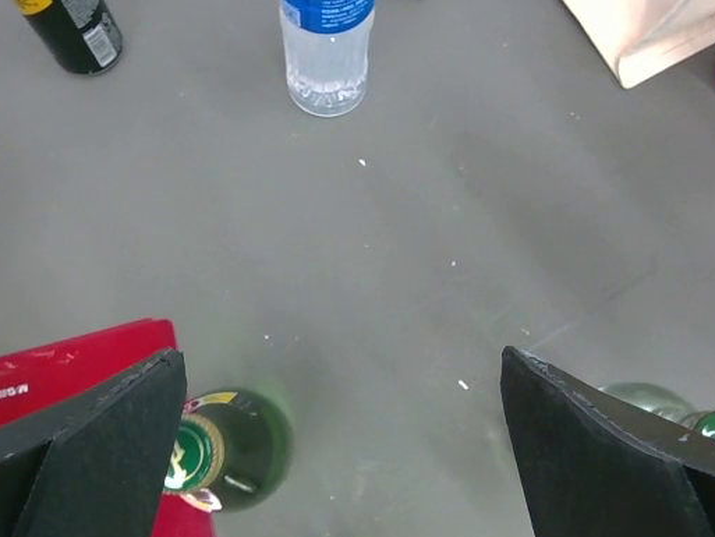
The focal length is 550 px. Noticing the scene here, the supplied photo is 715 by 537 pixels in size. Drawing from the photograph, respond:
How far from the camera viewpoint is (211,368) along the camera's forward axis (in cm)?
37.5

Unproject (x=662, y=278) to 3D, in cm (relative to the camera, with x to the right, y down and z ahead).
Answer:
(23.2, 0.8, 41.9)

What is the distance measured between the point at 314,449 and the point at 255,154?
22.7 centimetres

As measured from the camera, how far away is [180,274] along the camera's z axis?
1.292 ft

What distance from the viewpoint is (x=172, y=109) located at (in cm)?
43.4

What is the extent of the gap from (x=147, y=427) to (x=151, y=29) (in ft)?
1.409

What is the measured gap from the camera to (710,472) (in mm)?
66

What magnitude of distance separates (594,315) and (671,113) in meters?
0.194

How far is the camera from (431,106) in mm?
451

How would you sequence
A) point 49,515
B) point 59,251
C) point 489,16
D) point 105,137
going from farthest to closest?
point 489,16 → point 105,137 → point 59,251 → point 49,515

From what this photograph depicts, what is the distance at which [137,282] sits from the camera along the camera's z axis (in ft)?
1.279

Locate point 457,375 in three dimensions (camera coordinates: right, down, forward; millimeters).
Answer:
(71, 76, 386)

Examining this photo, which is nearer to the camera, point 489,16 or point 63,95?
point 63,95

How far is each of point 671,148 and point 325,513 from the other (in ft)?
1.291

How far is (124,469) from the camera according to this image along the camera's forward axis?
4.21 inches

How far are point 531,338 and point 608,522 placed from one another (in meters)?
0.322

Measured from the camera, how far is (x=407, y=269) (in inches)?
16.02

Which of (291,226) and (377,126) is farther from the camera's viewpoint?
(377,126)

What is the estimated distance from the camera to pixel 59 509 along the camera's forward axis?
8.3 centimetres

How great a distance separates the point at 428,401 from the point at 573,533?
0.922 ft

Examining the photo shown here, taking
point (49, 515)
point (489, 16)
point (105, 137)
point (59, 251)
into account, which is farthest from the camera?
point (489, 16)

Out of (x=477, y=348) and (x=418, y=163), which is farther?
(x=418, y=163)

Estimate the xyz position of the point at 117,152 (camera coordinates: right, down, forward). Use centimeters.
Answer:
(-18.7, -9.0, 42.0)
